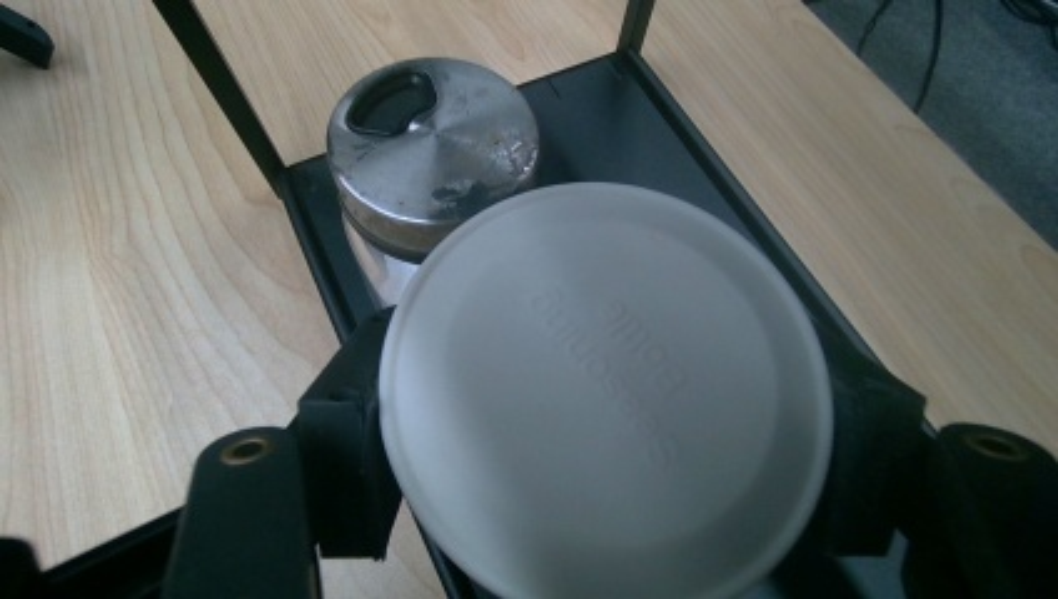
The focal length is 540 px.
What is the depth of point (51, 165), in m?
0.26
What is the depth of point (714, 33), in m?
0.32
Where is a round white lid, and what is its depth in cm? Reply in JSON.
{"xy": [605, 385], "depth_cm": 7.3}
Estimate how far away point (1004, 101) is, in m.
1.22
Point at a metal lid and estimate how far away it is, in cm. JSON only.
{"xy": [430, 131], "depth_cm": 13.4}
